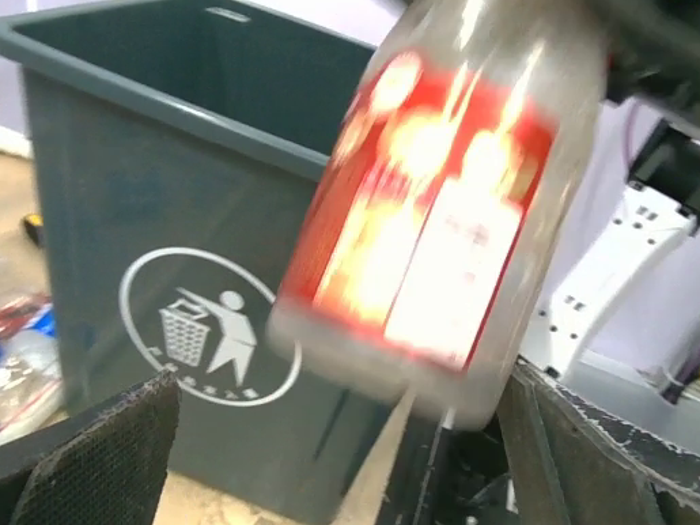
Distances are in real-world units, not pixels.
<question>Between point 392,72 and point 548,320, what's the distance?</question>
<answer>45.7 centimeters</answer>
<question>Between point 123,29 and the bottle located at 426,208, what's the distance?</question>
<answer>40.5 centimeters</answer>
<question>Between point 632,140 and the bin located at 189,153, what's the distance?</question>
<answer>57.9 centimeters</answer>
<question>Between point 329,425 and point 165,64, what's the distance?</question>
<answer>32.8 centimeters</answer>
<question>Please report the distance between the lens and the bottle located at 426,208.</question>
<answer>11.4 centimeters</answer>
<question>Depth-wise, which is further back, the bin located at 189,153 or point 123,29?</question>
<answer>Point 123,29</answer>
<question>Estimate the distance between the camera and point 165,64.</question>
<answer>50.5 centimeters</answer>
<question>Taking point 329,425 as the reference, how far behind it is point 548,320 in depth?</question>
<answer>11.4 centimeters</answer>
